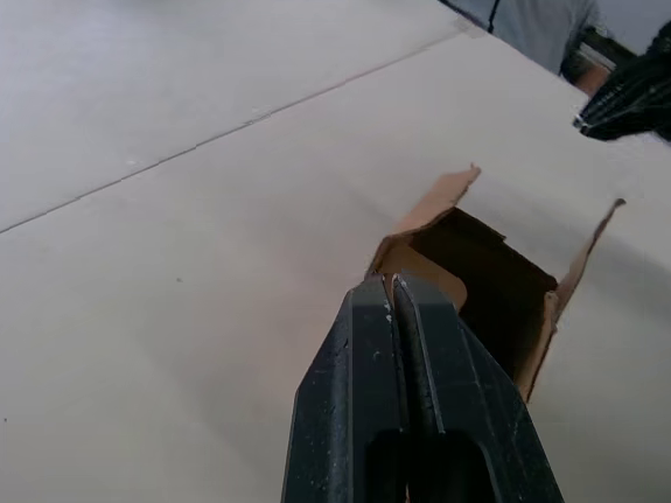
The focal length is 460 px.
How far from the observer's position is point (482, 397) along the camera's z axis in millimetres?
60

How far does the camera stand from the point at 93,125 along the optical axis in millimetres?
276

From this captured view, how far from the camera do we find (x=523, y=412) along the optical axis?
0.06 metres

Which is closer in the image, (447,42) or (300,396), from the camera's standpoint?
(300,396)

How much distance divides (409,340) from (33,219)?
222mm

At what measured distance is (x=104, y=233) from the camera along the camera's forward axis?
23.3 centimetres

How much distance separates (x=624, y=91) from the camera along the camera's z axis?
0.20m

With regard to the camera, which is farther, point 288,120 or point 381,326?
point 288,120

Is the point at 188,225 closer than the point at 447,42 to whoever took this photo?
Yes

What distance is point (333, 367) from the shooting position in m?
0.07

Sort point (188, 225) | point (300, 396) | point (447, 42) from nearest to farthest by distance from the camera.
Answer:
point (300, 396)
point (188, 225)
point (447, 42)

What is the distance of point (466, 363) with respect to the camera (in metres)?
0.06

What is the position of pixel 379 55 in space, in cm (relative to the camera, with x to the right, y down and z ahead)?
(4.5, -19.6, 45.9)

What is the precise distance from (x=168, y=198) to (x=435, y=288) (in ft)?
0.71

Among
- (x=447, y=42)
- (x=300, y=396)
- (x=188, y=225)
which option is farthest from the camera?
(x=447, y=42)

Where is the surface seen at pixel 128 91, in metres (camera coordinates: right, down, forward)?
(-0.136, -0.106, 0.305)

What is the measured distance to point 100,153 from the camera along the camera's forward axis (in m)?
0.26

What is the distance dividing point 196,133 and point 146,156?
4.0 centimetres

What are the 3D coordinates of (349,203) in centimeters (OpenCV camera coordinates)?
(0.9, -3.2, 30.8)

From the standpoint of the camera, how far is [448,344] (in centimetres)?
6.6

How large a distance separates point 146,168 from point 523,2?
96.0 cm

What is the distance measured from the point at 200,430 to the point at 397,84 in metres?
0.36

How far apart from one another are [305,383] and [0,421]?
0.534 ft
